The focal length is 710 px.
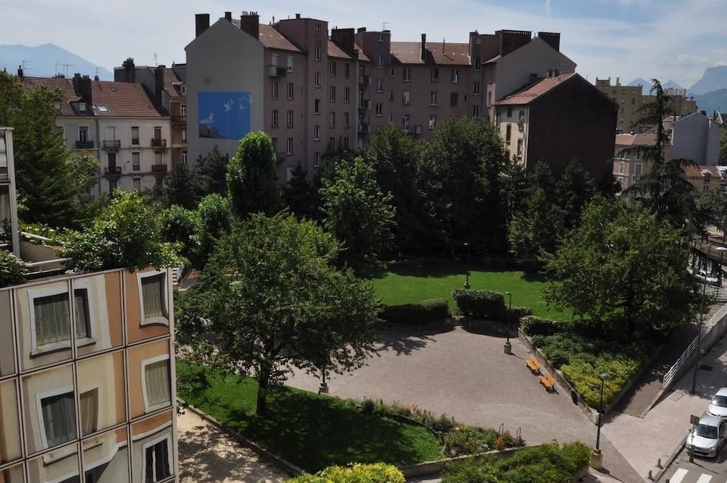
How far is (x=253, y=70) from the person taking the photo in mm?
61228

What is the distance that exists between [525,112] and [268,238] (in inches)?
1533

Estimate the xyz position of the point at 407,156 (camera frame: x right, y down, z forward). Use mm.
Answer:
(3709, -7179, 59634)

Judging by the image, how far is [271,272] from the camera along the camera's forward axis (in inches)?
1152

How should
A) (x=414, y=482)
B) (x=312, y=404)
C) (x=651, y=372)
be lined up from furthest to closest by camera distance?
(x=651, y=372)
(x=312, y=404)
(x=414, y=482)

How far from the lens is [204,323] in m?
29.7

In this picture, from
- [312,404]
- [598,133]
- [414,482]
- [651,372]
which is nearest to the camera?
[414,482]

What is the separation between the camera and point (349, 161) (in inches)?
2387

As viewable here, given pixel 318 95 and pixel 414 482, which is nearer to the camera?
pixel 414 482

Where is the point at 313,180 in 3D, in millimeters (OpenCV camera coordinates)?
(-4444, -5431, 63046)

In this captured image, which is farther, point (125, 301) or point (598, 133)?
point (598, 133)

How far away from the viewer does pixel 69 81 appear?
221 ft

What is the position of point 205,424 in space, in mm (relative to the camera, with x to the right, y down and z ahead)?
(-6580, 7647, 29765)

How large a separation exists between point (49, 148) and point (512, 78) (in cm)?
4826

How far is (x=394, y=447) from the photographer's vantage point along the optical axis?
92.9 feet

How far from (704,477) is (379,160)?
1463 inches

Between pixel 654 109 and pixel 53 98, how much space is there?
35.6m

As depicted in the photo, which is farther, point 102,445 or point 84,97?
point 84,97

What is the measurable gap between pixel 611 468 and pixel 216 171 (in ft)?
134

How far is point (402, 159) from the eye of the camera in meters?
59.5

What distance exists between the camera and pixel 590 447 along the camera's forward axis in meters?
30.0

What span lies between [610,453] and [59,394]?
24.6 metres

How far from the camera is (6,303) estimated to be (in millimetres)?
12253
